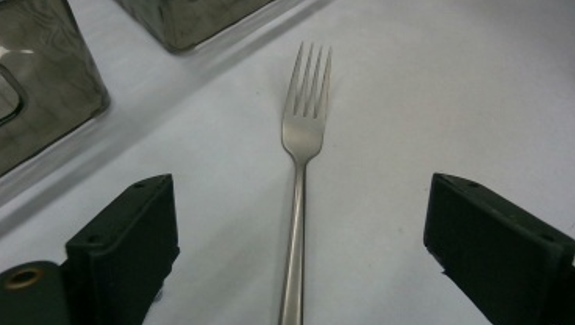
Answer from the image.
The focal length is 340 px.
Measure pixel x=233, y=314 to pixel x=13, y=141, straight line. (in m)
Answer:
~0.121 meters
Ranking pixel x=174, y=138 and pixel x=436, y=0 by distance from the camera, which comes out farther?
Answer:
pixel x=436, y=0
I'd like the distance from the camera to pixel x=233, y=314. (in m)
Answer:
~0.144 meters
